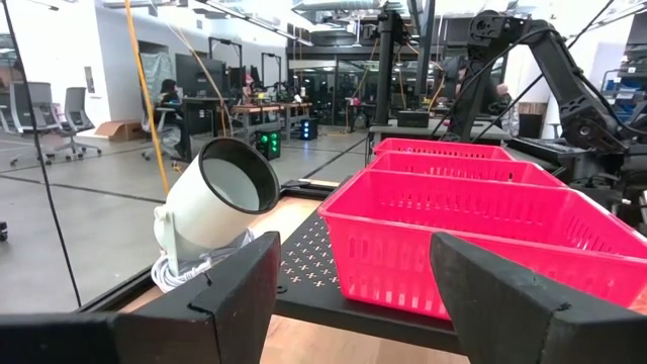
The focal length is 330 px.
Quick one: depth of the spot at pixel column 474, row 59? Answer in centimetres. Just the number. -> 62.7
Quick one: depth of the spot at pixel column 355, row 234? Answer in centimetres. Just the number. -> 22.1
Quick one: depth of the spot at pixel column 217, row 201? Answer in centimetres. Just the number. -> 36.1
Quick one: depth of the spot at pixel column 89, row 267? Answer in centimetres. Just the number. -> 218.2
Quick one: depth of the spot at pixel column 98, row 268? Answer in centimetres. Just the number. -> 216.9
Quick one: depth of the spot at pixel column 95, row 123? Answer in centimetres. Just the number. -> 513.1
